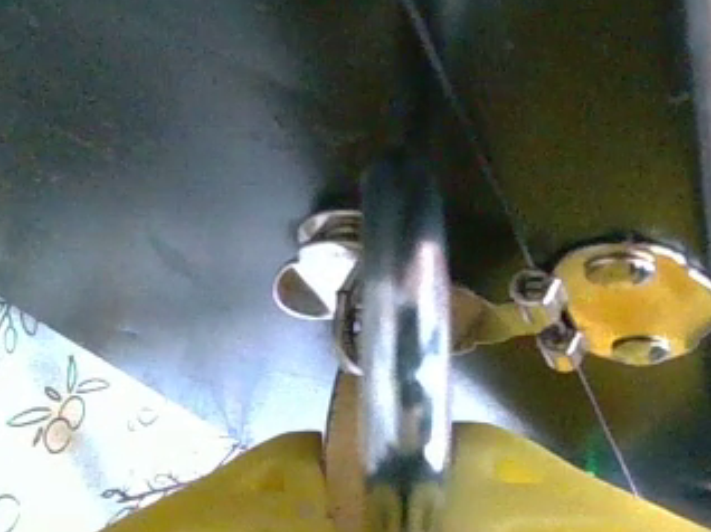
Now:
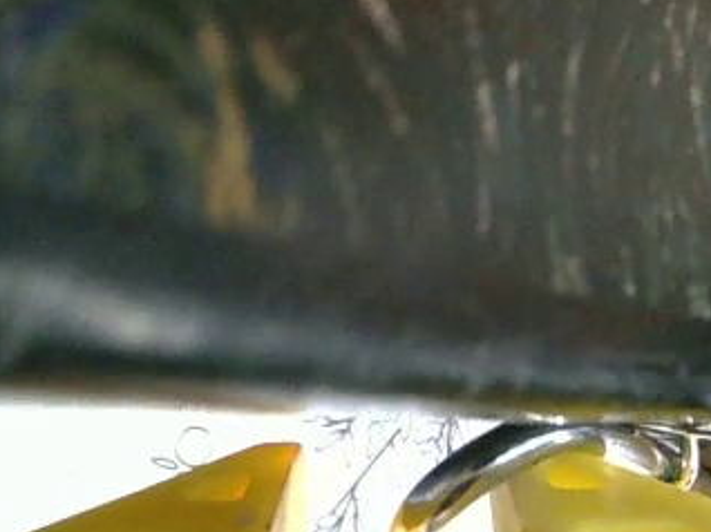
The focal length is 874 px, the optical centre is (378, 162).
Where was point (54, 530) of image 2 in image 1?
on the gripper
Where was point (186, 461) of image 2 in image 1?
out of view
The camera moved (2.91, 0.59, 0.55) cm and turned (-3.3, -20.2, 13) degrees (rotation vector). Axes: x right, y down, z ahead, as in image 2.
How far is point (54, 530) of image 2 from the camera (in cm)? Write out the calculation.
Same point in image 1: it moves with the camera, so can't triangulate
Estimated depth ≈ 7.2 cm
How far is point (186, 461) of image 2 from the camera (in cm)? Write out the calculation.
Same point in image 1: out of view, so can't triangulate
Estimated depth ≈ 11.8 cm
